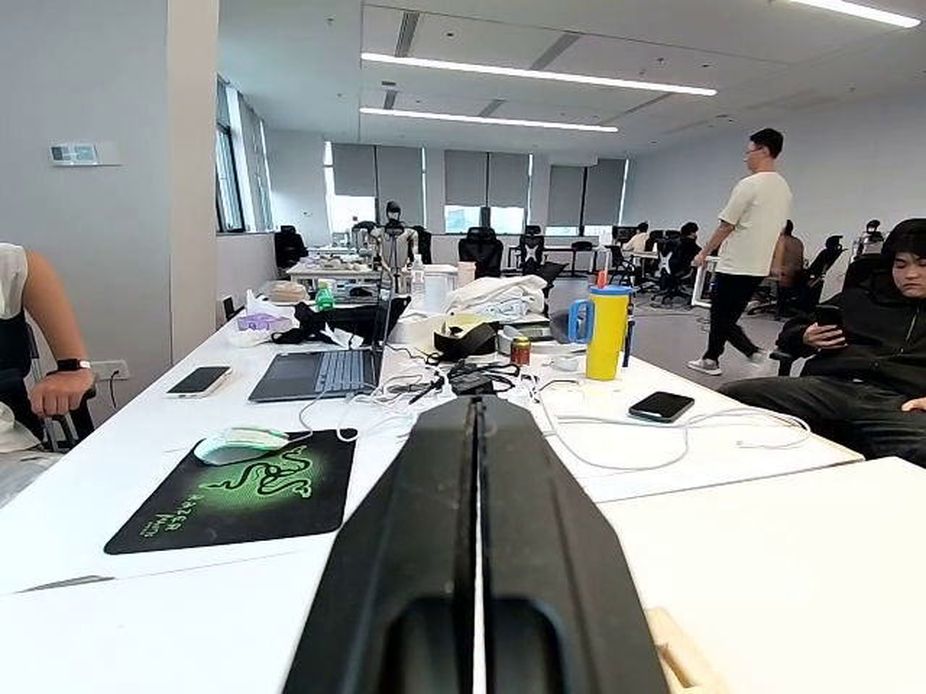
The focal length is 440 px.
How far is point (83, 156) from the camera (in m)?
1.785
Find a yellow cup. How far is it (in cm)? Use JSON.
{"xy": [605, 307], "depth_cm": 93.8}
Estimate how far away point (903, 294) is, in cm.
153.5
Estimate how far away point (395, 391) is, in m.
0.913
